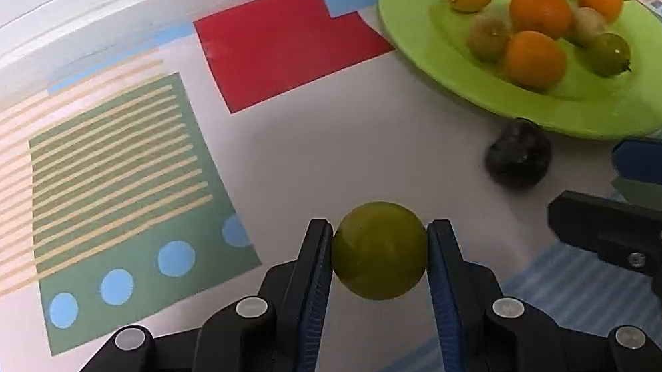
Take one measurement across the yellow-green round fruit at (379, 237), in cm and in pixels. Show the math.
True size ≈ 2.8 cm
Edges: (379, 201), (379, 301)
Size in the image = 301 − 201 = 100 px
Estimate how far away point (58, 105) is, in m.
0.188
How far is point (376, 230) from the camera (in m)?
0.106
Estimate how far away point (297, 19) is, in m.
0.247
